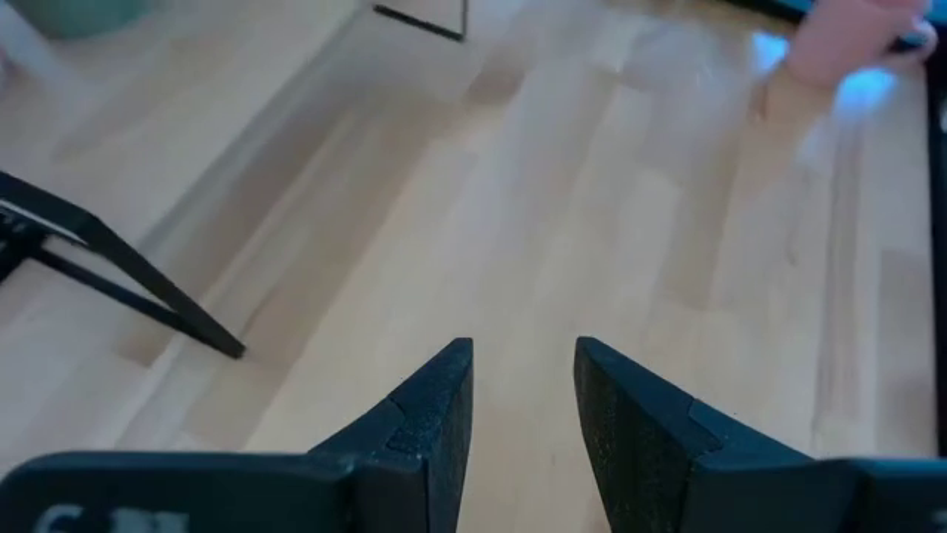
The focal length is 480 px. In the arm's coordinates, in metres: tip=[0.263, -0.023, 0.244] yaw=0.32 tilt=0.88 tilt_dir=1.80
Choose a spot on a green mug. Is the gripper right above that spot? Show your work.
Green mug: pixel (67, 24)
Going straight down, the gripper lands at: (453, 485)
Gap right in the picture ≈ -0.245 m
Gap up in the picture ≈ 0.227 m
Picture right, in the arm's axes = (cos(yaw), sin(yaw)) = (cos(0.32), sin(0.32)) = (0.949, 0.315)
Picture up, in the arm's axes = (-sin(yaw), cos(yaw)) = (-0.315, 0.949)
Move = gap right × picture right + gap up × picture up = -0.245 × (0.949, 0.315) + 0.227 × (-0.315, 0.949) = (-0.304, 0.138) m
New position = tip + move = (0.263, -0.023) + (-0.304, 0.138) = (-0.041, 0.115) m
Distance to move = √((-0.304)² + 0.138²) = 0.334 m
Lined up (within 0.02 m)? 0.334 ≥ 0.02, so no
